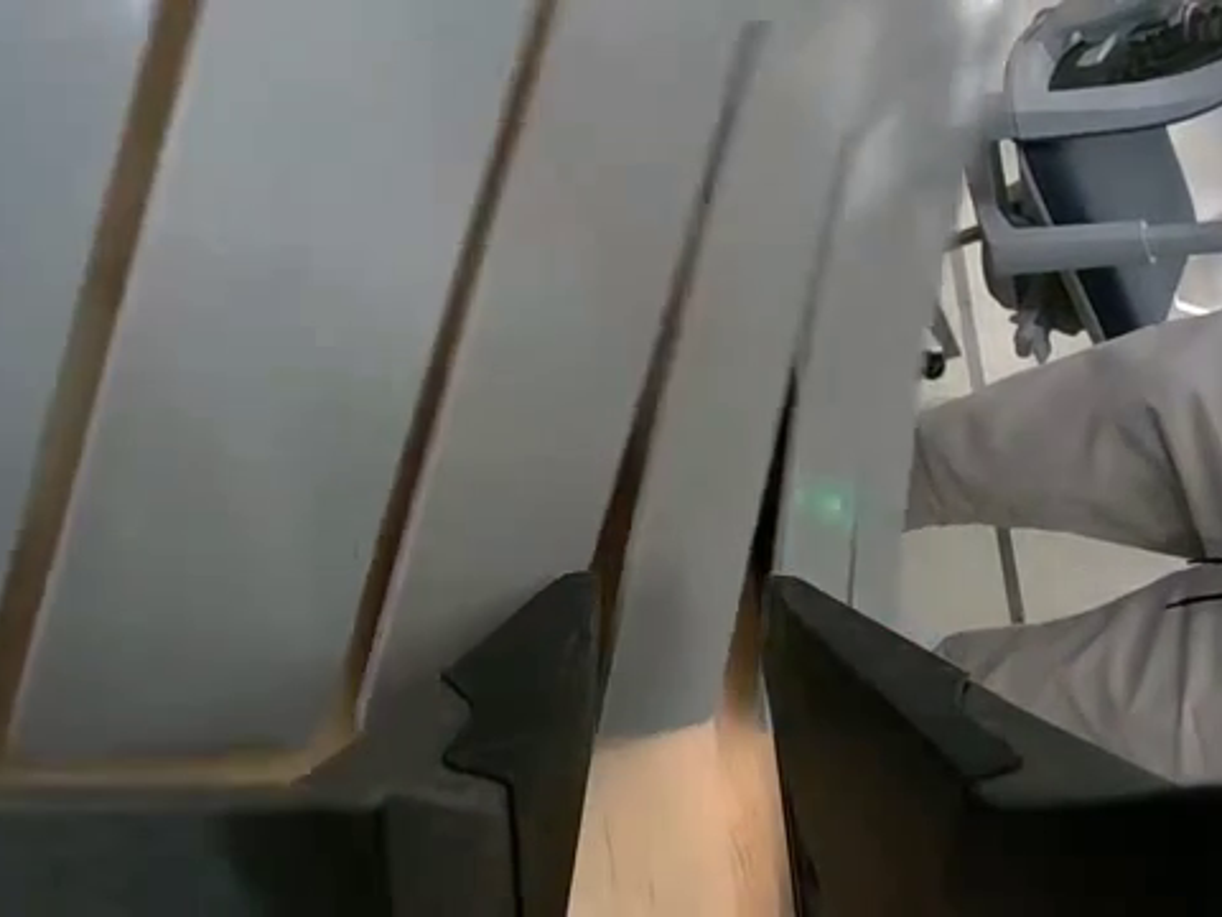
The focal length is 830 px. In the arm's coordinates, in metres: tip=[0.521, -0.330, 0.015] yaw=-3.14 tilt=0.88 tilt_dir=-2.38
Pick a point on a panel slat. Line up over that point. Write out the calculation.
Panel slat: at (344, 90)
Where the gripper would land: (630, 611)
Gap right in the picture ≈ -0.048 m
Gap up in the picture ≈ 0.059 m
Picture right, in the arm's axes = (cos(yaw), sin(yaw)) = (cos(-3.14), sin(-3.14)) = (-1.000, -0.002)
Picture up, in the arm's axes = (-sin(yaw), cos(yaw)) = (0.002, -1.000)
Move = gap right × picture right + gap up × picture up = -0.048 × (-1.000, -0.002) + 0.059 × (0.002, -1.000) = (0.048, -0.059) m
Goal = tip + move = (0.521, -0.330) + (0.048, -0.059) = (0.569, -0.389) m
Length of the move = √(0.048² + (-0.059)²) = 0.076 m
Lined up to begin with (within 0.02 m)? 0.076 ≥ 0.02, so no
